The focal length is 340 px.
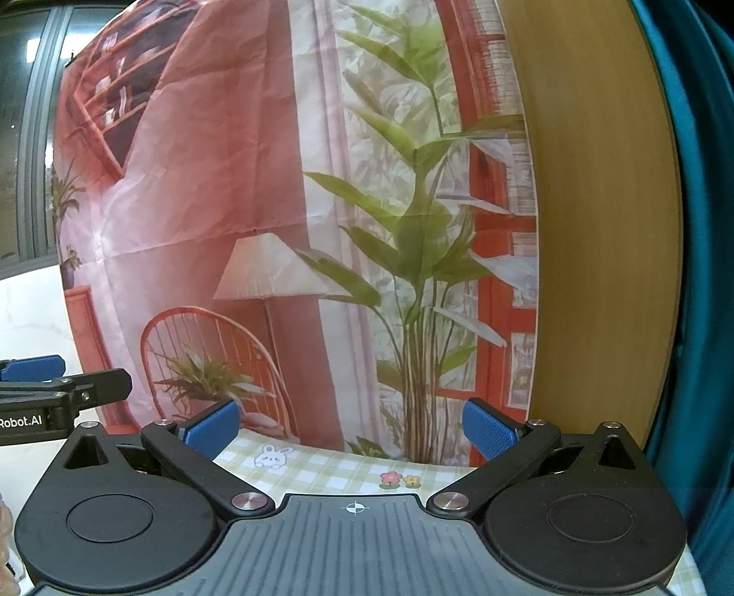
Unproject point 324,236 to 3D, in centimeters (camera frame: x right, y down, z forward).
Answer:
(-4.1, -14.6, 59.6)

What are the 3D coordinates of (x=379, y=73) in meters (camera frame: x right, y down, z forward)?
(0.056, -0.425, 0.484)

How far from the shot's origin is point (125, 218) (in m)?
0.699

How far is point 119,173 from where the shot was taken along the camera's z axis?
676 millimetres

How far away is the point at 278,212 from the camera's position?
601mm

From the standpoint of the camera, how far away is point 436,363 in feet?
2.017

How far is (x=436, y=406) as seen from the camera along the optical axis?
64.4 centimetres

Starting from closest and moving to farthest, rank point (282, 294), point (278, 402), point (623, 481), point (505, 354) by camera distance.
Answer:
point (623, 481) < point (505, 354) < point (282, 294) < point (278, 402)

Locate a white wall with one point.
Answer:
(32, 312)

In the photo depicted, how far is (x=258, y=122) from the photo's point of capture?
563mm

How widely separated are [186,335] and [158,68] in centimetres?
66.7

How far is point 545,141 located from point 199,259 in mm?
706

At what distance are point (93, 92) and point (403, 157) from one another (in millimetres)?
924

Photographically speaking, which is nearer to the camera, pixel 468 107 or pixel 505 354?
pixel 468 107

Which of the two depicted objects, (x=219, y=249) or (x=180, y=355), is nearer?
(x=219, y=249)

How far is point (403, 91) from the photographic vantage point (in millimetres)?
486

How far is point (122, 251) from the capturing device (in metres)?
0.723

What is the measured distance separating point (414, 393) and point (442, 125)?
49.1cm
